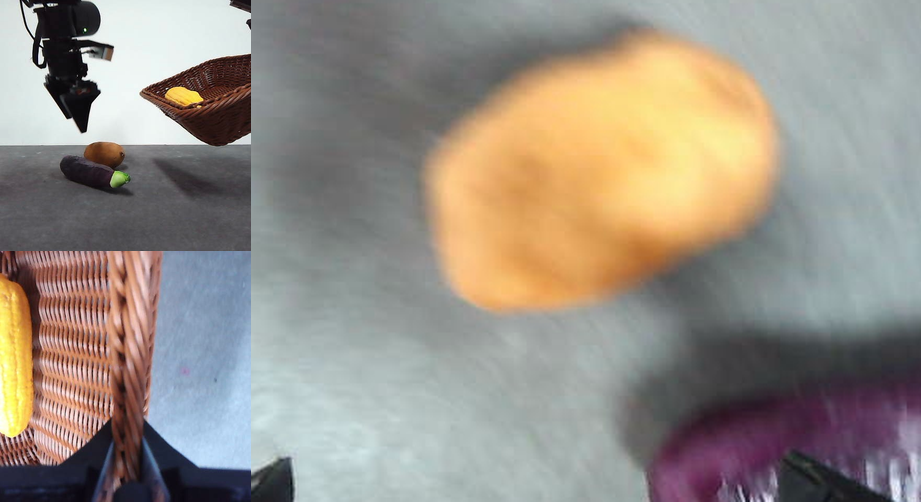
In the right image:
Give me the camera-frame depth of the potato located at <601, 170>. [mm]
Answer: 172 millimeters, roughly.
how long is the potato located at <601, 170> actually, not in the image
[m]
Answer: around 0.09 meters
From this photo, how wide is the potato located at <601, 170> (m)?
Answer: That'd be about 0.06 meters.
